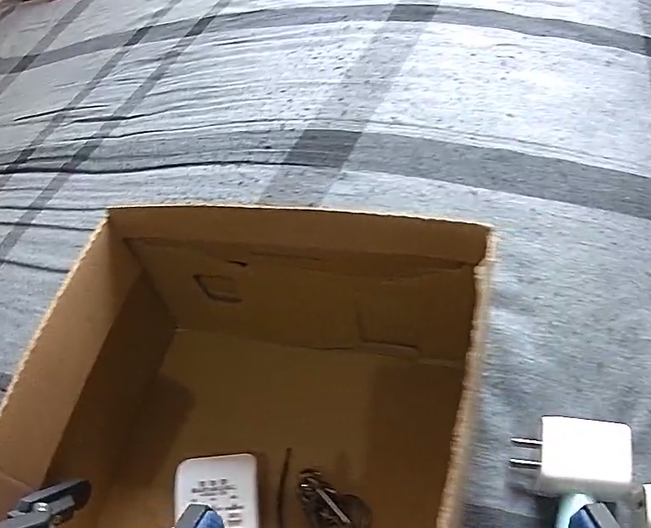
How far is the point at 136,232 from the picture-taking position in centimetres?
28.8

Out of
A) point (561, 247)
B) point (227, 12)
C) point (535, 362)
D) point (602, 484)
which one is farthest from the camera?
point (227, 12)

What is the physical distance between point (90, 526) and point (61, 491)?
5.8cm

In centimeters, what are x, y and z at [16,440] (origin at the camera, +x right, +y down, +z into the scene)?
(-15.9, 7.8, 22.1)

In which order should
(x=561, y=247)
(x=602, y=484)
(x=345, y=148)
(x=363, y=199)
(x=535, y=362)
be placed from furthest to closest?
(x=345, y=148) > (x=363, y=199) > (x=561, y=247) > (x=535, y=362) > (x=602, y=484)

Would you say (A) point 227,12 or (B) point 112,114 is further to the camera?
(A) point 227,12

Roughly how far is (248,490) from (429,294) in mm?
137

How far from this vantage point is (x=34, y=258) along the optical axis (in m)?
0.459

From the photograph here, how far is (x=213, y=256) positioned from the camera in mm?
285

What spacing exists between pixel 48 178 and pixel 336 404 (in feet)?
1.507

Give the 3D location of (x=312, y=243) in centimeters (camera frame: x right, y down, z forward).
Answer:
(-0.6, -1.0, 25.5)

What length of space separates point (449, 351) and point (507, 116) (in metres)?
0.268

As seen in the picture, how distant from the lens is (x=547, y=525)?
230mm

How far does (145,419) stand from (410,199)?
0.248 meters

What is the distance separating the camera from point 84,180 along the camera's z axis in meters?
0.529

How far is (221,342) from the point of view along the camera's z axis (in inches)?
13.54

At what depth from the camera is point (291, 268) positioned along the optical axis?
27.5 cm

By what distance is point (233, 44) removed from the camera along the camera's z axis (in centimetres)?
64.9

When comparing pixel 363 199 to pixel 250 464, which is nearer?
pixel 250 464

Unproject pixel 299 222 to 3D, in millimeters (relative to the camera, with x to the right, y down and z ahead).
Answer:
(-12, -20, 248)

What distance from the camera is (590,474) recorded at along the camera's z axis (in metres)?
0.226

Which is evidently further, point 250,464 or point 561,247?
point 561,247

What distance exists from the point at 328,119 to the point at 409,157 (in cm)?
9.8
